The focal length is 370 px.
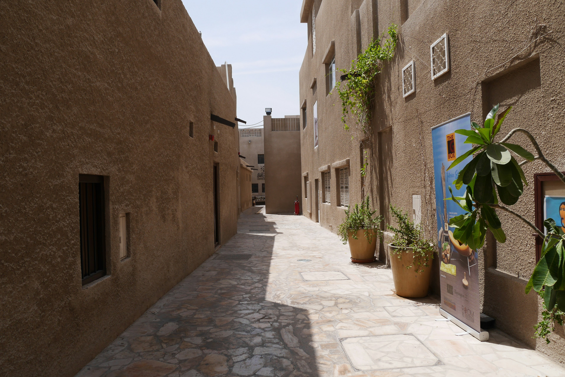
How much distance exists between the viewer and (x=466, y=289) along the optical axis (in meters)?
4.13

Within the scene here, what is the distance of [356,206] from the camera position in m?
8.24

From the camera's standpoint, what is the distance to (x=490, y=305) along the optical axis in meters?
4.23

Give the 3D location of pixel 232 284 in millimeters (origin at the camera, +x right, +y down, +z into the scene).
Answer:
(-886, 1698, 6516)

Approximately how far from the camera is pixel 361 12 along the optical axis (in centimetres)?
884

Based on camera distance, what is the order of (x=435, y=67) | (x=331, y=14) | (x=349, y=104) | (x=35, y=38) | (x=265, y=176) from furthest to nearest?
(x=265, y=176), (x=331, y=14), (x=349, y=104), (x=435, y=67), (x=35, y=38)

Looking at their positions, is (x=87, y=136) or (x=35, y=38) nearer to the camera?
(x=35, y=38)

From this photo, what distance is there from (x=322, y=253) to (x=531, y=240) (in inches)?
248

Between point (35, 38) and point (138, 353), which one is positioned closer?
point (35, 38)

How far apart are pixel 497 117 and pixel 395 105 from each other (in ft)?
10.2

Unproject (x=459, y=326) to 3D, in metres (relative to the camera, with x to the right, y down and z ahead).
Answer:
(2.05, 1.60, 4.28)

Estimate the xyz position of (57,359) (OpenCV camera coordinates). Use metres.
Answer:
(-1.86, 1.41, 3.04)

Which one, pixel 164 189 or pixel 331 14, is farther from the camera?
pixel 331 14

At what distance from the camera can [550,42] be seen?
10.5 feet

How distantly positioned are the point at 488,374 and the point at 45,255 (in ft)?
12.5

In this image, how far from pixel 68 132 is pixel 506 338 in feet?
15.6

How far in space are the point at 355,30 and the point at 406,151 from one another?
171 inches

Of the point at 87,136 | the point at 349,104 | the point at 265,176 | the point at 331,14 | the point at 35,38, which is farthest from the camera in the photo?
the point at 265,176

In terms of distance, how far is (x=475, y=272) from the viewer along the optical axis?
3.99 metres

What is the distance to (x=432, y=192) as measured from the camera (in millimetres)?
5516

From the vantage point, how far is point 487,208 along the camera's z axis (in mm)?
2402

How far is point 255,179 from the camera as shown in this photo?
40.9 metres

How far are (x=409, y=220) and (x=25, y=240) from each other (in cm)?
542
